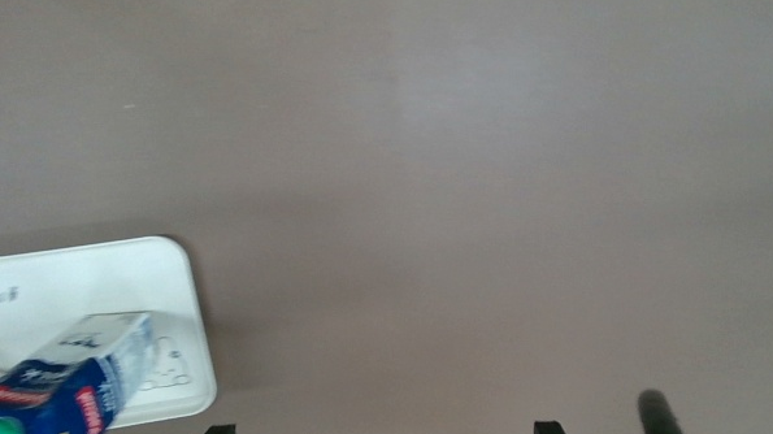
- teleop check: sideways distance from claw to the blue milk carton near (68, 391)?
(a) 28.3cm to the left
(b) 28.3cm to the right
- a
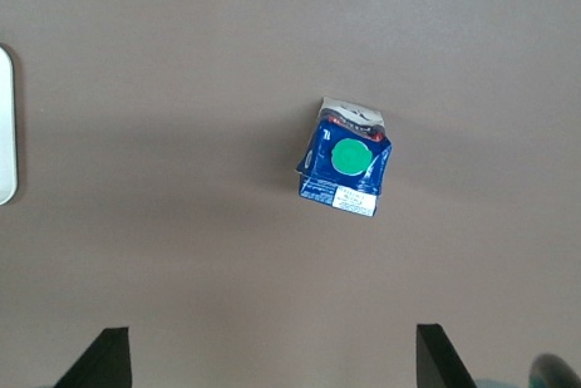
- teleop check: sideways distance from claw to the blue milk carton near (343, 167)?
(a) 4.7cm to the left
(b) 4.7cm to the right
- b
